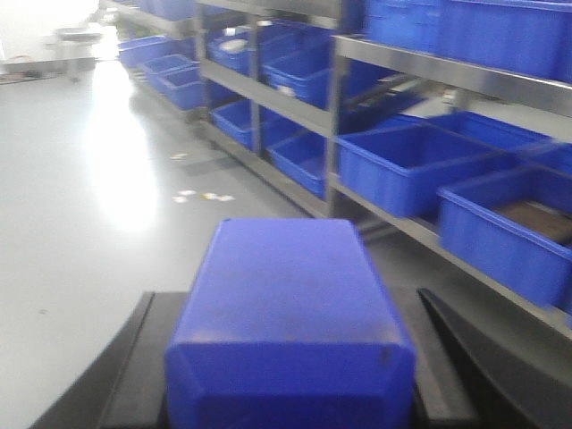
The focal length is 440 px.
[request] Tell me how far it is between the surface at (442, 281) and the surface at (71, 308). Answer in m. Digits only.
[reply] 1.41
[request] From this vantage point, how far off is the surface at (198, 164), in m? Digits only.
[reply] 2.77
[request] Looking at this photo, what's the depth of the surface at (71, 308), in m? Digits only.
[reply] 1.64
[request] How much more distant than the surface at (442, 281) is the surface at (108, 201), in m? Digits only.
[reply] 0.63
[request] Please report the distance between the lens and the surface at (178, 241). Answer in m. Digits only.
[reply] 2.03
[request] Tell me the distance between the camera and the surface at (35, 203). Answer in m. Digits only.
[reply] 2.34
